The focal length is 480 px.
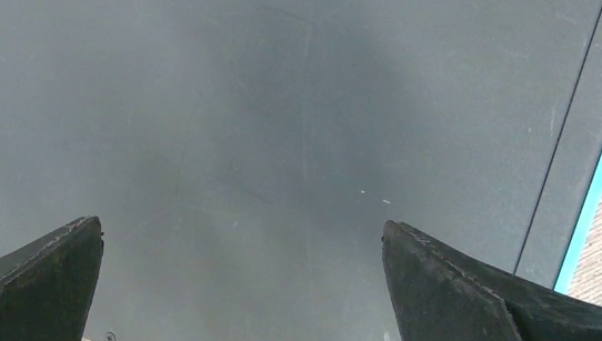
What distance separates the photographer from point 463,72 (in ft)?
0.65

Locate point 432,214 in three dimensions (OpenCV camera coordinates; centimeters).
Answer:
(5.4, 1.8, 20.5)

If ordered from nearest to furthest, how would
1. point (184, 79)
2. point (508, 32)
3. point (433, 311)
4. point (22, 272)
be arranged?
point (22, 272) → point (433, 311) → point (508, 32) → point (184, 79)

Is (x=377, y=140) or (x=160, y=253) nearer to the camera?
(x=377, y=140)

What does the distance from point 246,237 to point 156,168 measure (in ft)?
0.18

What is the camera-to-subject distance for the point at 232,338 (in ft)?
0.74

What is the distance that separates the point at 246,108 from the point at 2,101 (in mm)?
130

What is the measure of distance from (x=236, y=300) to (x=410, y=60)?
0.13m

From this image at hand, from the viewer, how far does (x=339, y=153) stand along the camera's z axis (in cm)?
20.9

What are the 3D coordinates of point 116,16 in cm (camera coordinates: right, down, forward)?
(-8.7, -7.3, 21.8)

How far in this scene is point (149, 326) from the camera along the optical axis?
0.760 feet

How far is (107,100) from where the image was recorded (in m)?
0.22

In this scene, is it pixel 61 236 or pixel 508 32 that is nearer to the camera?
pixel 61 236

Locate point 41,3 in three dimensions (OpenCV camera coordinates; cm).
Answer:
(-12.8, -8.2, 22.3)

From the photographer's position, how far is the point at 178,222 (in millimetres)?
224

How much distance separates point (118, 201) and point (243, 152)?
6.9cm

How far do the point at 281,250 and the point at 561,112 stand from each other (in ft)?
0.41

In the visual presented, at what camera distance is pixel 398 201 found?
0.21 meters

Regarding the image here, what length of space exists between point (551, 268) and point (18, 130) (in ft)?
0.83

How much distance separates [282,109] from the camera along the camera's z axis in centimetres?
21.1

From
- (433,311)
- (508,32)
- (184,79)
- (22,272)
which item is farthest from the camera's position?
(184,79)

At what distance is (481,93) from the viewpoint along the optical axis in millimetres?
198

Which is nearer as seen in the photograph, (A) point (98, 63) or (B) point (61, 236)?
(B) point (61, 236)
